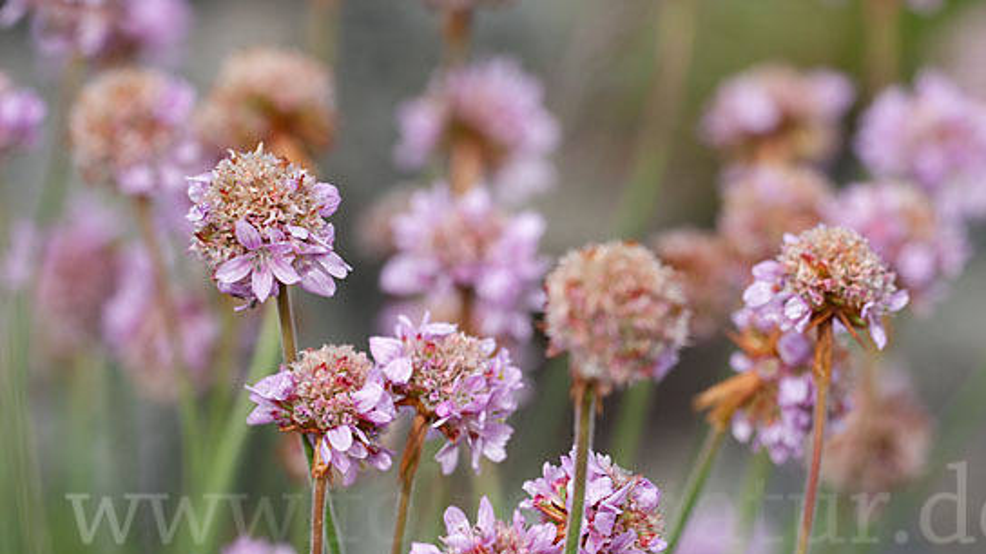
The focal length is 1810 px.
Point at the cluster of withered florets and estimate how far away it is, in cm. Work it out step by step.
Location: (265, 227)
Opposite edges: (196, 176), (334, 281)
Size in pixels = √((334 - 196)² + (281 - 176)²) = 173 px
Real size ≈ 2.0 cm
Distance from the camera = focal length × real size / size in pixels = 1810 × 2.0 / 173 = 20.9 cm
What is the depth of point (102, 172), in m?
0.290
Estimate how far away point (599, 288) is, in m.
0.196
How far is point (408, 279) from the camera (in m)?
0.289
